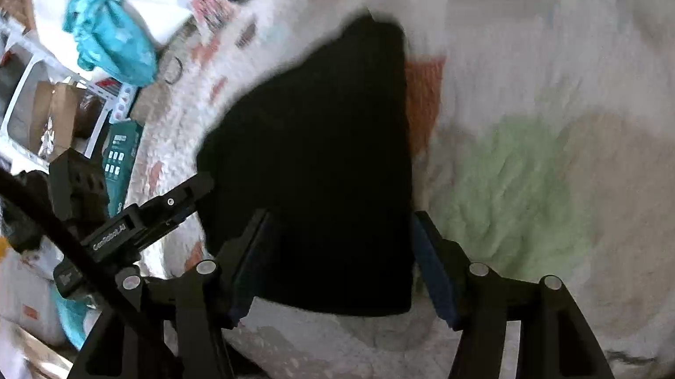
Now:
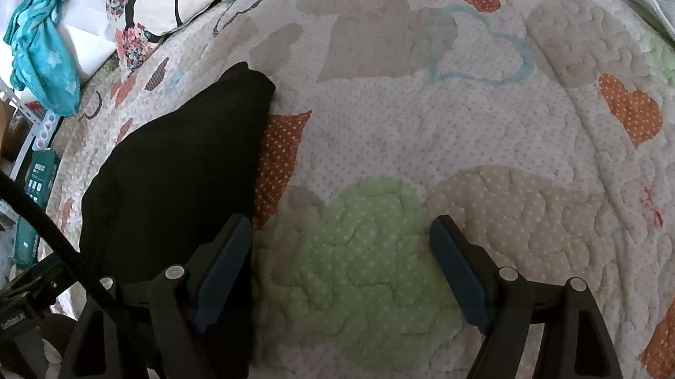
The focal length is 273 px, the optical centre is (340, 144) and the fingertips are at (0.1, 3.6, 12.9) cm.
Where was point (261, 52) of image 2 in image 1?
out of view
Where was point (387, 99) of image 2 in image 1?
[515, 41]
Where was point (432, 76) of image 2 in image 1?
[549, 23]
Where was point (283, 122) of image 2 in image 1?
[420, 64]
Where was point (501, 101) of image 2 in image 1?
[610, 52]
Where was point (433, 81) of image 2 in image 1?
[551, 28]
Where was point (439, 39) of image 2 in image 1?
out of view
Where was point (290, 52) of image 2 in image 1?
out of view
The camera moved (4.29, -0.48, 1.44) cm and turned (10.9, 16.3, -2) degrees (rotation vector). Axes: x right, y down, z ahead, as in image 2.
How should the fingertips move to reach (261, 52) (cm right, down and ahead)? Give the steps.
Same point in image 1: out of view, so can't triangulate
Depth ≈ 25.6 cm
Right of the camera ≈ -7.9 cm
Down from the camera ≈ -9.2 cm
Offset = (right, down, depth) - fingertips = (-7.9, -9.2, 25.6) - (0.1, 3.6, 12.9) = (-8.0, -12.8, 12.7) cm
Between the fingers? no
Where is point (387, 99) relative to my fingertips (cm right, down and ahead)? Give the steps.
Same point in image 1: (515, 41)
Lens distortion: too large to triangulate
Depth ≈ 16.9 cm
Right of the camera = (x - centre x) × depth / focal length = (387 - 340) × 16.9 / 273 = 2.9 cm
Down from the camera = (y - centre y) × depth / focal length = (99 - 144) × 16.9 / 273 = -2.8 cm
Offset = (right, down, depth) - fingertips = (2.9, -2.8, 16.9) - (0.1, 3.6, 12.9) = (2.8, -6.4, 4.0) cm
Between the fingers? no
